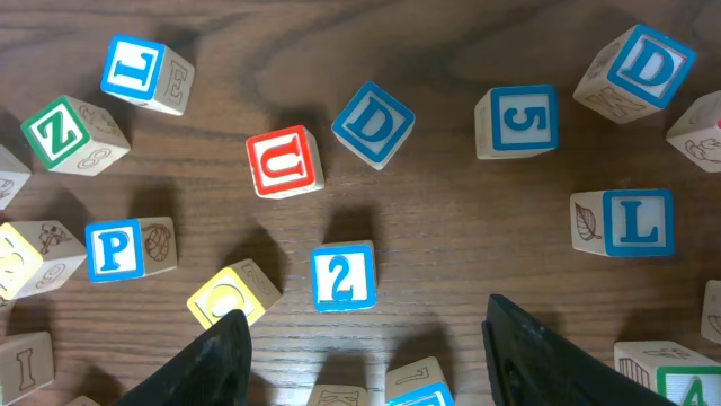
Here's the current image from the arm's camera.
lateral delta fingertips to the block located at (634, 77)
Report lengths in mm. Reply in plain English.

127 mm right or so.

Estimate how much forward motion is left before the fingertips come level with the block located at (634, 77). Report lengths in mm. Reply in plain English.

104 mm forward.

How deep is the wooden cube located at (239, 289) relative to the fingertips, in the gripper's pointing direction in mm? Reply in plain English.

About 71 mm.

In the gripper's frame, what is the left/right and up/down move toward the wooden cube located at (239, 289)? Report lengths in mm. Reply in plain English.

The in-plane displacement from the gripper axis to the wooden cube located at (239, 289) amounts to 57 mm left and 41 mm down.

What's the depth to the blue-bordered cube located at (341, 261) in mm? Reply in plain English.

I'd estimate 174 mm.

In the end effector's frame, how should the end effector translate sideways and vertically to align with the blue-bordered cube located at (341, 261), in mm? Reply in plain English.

It's 7 mm left and 27 mm down in the gripper's frame.

